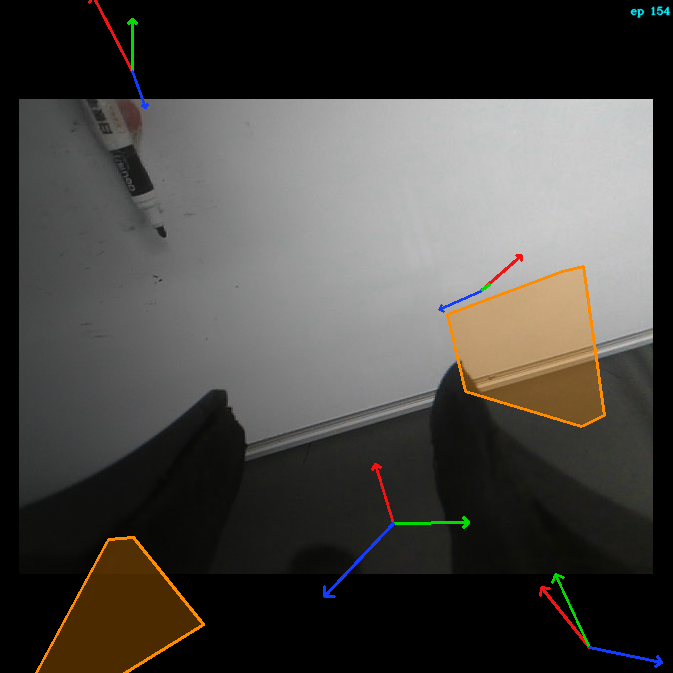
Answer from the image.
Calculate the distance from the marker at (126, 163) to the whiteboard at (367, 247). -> 17.2 cm
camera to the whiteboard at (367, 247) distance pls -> 36.9 cm
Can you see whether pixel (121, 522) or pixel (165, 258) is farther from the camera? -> Pixel (165, 258)
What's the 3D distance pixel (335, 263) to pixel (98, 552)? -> 31.7 cm
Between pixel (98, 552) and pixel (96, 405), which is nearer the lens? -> Pixel (98, 552)
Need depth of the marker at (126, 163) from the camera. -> 28.2 cm
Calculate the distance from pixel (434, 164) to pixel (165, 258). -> 20.2 cm
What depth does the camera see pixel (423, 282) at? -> 39.4 cm
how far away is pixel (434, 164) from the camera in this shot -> 35.0 cm
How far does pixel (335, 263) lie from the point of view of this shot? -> 36.9 cm
